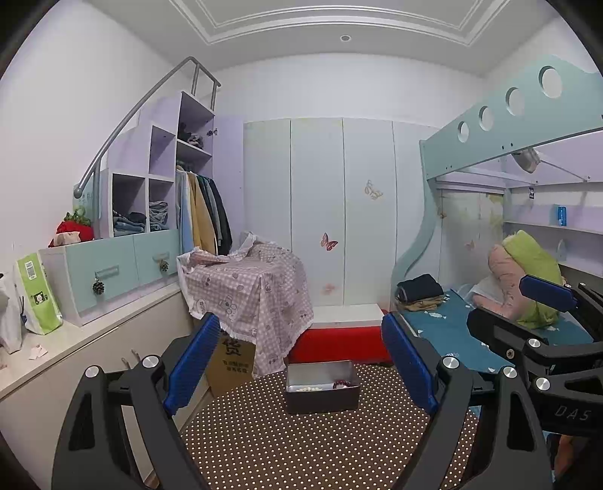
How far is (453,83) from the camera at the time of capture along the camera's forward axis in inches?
55.60

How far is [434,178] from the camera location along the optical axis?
1.537 metres

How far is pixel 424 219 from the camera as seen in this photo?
1620 mm

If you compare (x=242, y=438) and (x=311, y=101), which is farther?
(x=311, y=101)

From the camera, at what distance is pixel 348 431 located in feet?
1.095

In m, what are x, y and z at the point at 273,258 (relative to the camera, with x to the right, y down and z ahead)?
(-0.184, 0.034, 1.466)

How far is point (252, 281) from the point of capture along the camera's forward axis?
3.398 ft

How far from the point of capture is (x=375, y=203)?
5.480 ft

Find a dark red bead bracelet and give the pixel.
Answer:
[341,383]

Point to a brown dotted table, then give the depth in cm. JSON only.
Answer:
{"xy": [302, 452], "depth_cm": 29.1}

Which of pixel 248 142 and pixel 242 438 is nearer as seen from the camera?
pixel 242 438

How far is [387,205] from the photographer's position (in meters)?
1.661

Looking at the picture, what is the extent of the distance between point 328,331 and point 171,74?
1.982 metres

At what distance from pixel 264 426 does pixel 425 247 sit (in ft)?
5.569

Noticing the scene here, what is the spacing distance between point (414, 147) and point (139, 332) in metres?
2.109

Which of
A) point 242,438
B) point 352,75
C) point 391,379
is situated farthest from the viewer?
point 352,75

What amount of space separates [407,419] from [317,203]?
1549 mm

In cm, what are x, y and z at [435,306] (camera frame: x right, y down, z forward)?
(94.9, 37.9, 143.8)

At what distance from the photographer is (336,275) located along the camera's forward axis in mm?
1785

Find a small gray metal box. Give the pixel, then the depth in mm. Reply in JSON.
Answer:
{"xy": [321, 381], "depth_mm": 481}
